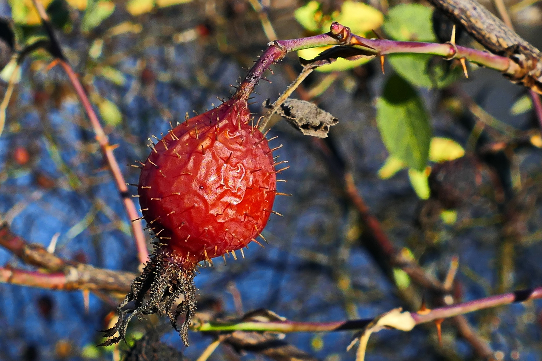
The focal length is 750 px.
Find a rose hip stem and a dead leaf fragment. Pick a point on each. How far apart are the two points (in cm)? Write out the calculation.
Rose hip stem: pixel (375, 49), depth ~ 11.6 cm
Dead leaf fragment: pixel (307, 117), depth ~ 12.0 cm
Offset across the image ~ 1.4 cm
Depth offset = 12.0 - 11.6 = 0.4 cm
Straight-line distance = sqrt(offset across the image**2 + depth offset**2) = sqrt(1.4**2 + 0.4**2) = 1.5 cm
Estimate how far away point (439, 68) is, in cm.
16.1
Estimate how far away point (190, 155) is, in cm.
11.7
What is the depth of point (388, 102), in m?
0.176
